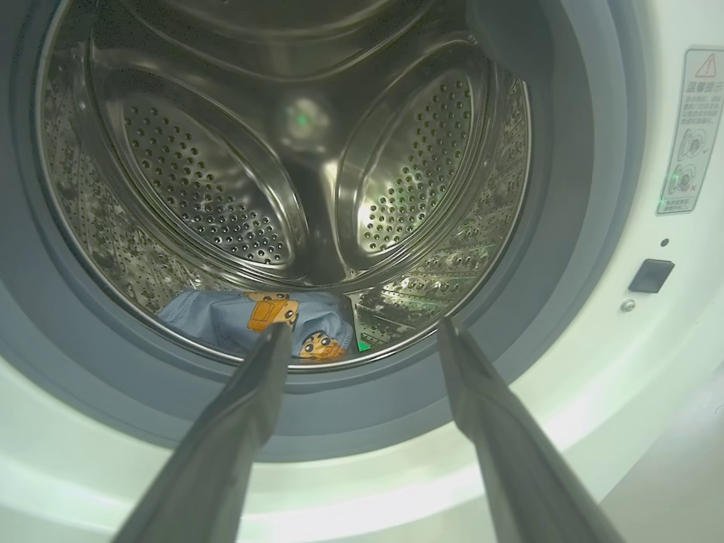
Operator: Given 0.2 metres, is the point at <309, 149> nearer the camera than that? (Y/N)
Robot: N.
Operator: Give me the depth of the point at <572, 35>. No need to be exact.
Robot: 0.14 metres.
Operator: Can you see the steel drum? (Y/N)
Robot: Y.
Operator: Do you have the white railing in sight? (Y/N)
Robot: N.
